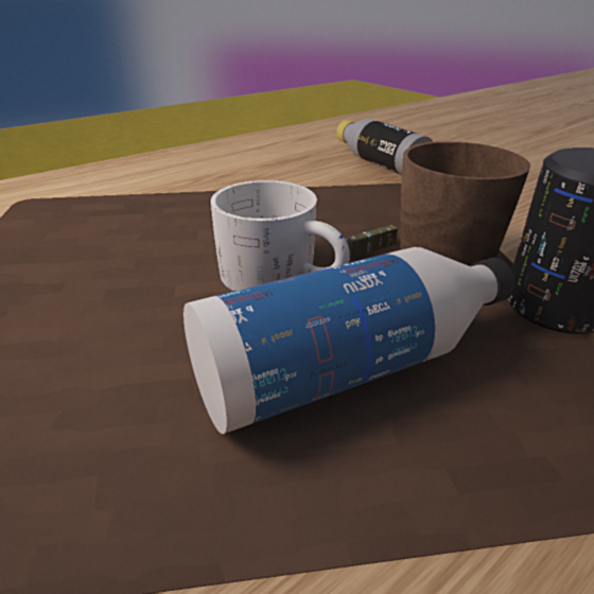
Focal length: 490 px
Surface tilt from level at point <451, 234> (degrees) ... 84°
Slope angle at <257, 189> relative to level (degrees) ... 90°
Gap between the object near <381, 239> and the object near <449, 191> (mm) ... 12 mm
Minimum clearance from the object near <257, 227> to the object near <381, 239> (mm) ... 37 mm
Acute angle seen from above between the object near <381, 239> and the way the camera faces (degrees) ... 58°
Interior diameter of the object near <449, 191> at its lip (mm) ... 86 mm
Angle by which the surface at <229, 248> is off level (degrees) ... 89°
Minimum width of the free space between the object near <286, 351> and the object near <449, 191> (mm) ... 29 mm
